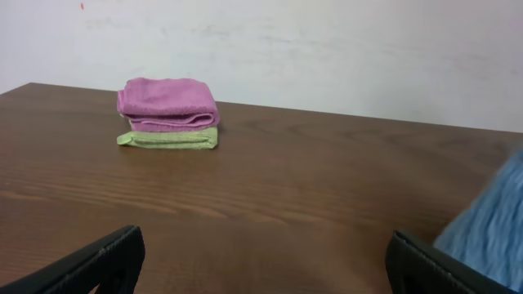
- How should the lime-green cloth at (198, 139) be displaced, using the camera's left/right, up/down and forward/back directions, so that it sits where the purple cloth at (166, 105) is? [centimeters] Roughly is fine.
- 5 cm to the left, 5 cm up, 1 cm back
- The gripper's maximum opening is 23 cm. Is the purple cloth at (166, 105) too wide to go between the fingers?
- No
